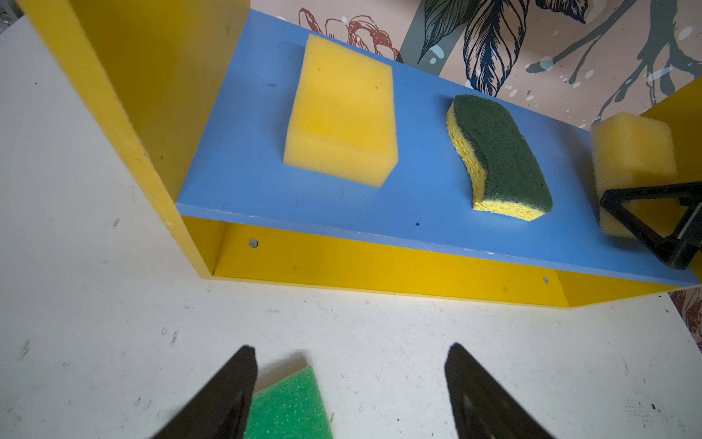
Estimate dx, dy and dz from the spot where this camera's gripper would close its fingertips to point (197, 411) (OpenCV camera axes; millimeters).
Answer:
(-39, -3, -30)

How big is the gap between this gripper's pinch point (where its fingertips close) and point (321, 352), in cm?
17.9

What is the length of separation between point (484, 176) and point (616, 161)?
0.157 m

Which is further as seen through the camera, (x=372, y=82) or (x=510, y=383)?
(x=510, y=383)

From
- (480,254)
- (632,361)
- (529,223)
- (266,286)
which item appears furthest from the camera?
(632,361)

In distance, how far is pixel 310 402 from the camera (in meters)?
0.215

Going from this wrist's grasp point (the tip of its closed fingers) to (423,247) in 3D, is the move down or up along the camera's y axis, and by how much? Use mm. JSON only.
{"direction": "up", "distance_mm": 28}

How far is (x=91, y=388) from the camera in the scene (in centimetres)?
19.1

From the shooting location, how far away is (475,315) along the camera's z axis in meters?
0.327

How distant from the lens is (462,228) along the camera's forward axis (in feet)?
0.625

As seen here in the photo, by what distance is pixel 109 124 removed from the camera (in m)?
0.088

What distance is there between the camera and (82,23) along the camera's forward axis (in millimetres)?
63

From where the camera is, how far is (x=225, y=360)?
0.225 metres

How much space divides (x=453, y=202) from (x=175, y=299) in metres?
0.264

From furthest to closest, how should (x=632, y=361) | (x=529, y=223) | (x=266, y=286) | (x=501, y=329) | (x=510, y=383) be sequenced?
(x=632, y=361)
(x=501, y=329)
(x=510, y=383)
(x=266, y=286)
(x=529, y=223)

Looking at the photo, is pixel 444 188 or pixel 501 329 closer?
pixel 444 188

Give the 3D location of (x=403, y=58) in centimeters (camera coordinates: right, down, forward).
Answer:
(9.2, -24.7, 42.0)

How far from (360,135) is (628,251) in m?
0.297

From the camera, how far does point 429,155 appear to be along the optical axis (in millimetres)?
216

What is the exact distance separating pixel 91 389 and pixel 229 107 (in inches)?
9.00

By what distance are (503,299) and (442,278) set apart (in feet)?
0.312

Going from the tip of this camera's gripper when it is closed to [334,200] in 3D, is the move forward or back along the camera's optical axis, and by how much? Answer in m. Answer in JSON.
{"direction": "forward", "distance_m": 0.072}

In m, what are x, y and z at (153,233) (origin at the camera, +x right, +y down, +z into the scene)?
(-0.201, 0.019, 0.252)

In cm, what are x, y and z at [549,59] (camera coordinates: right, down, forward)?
(34.2, -24.7, 42.1)

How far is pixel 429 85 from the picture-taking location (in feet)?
0.876

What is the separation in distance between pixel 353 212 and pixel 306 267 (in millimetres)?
131

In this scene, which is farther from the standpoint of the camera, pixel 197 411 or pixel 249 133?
pixel 249 133
